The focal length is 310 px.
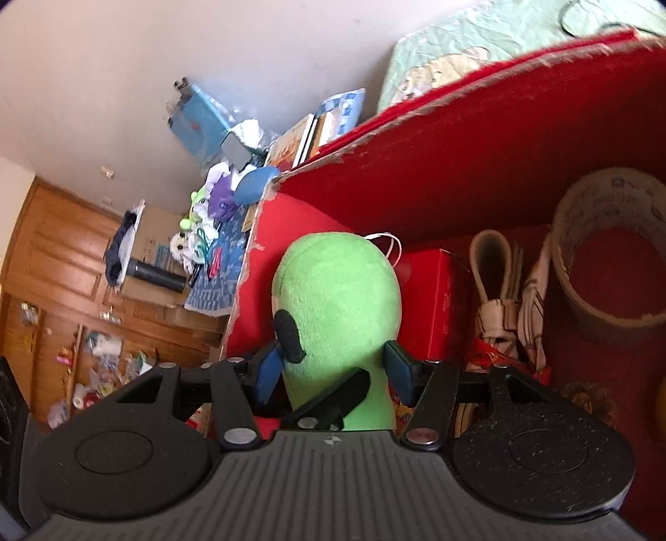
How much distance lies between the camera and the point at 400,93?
1.256 feet

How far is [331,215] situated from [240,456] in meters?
0.219

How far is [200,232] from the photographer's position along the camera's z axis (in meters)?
0.794

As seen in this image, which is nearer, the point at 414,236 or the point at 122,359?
the point at 414,236

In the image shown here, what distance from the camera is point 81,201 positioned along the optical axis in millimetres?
1772

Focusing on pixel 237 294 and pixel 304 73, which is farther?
pixel 304 73

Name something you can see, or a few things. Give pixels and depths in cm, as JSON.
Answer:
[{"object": "small red carton", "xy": [441, 300], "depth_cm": 18.7}, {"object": "toy", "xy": [337, 308], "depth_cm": 14.0}]

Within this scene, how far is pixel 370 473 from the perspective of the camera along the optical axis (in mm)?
46

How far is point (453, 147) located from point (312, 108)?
2.020ft

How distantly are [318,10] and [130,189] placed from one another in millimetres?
1483

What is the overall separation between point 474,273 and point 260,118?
0.742 metres

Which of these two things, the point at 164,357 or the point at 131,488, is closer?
the point at 131,488

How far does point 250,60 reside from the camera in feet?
1.782

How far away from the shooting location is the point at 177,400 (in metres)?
0.070

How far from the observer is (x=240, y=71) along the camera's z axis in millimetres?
578

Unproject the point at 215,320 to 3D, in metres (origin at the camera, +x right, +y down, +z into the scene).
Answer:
(-0.498, 0.212, 1.234)

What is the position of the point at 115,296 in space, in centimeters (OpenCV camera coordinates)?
(-170.5, 20.5, 198.7)

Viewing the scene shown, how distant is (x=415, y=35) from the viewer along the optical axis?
412 millimetres
